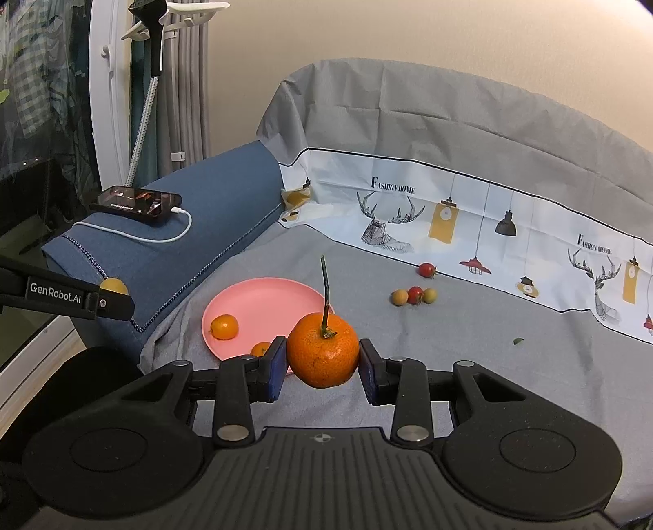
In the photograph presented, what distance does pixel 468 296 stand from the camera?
0.560 metres

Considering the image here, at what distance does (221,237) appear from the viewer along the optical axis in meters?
0.543

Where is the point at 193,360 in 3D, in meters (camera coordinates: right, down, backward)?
(-0.178, 0.119, -0.380)

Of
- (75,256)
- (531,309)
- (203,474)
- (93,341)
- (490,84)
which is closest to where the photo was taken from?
(203,474)

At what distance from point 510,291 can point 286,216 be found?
0.563 metres

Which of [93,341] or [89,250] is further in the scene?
[93,341]

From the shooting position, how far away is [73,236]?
0.325 metres

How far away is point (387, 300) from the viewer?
54.2 cm

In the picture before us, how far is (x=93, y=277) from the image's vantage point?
301 millimetres

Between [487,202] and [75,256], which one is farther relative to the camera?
[487,202]

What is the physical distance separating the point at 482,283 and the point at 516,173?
319 millimetres

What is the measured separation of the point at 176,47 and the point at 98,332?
82.2 centimetres

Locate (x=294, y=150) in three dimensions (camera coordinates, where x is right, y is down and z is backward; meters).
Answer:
(-0.077, -0.316, -0.741)

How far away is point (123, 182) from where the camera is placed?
995 mm

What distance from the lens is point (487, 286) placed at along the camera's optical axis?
1.923 ft

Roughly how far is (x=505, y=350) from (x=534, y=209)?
1.400 feet

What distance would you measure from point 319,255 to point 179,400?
1.867 ft

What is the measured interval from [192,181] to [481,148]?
66.5 cm

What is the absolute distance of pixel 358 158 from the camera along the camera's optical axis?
74.9cm

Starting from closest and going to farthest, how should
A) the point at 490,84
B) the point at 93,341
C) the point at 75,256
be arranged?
1. the point at 75,256
2. the point at 93,341
3. the point at 490,84

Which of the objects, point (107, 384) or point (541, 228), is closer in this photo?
point (107, 384)

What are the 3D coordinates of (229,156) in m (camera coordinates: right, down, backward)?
(-0.223, -0.275, -0.661)

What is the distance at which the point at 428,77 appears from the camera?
0.630 m
